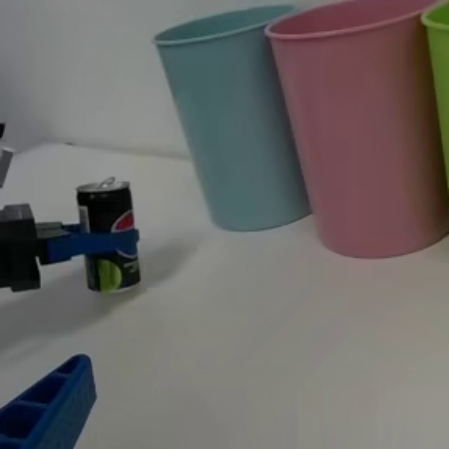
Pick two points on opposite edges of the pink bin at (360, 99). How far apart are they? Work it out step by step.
Physical size ≈ 25.4 cm
Edges: (349, 0), (393, 256)
Size in the image = √((393 - 349)² + (256 - 0)²) = 260 px
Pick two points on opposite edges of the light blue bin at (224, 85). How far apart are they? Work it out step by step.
Physical size ≈ 24.9 cm
Edges: (222, 13), (261, 228)
Size in the image = √((261 - 222)² + (228 - 13)²) = 219 px
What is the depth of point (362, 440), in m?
0.376
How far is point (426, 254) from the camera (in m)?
0.563
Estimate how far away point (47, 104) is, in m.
1.054
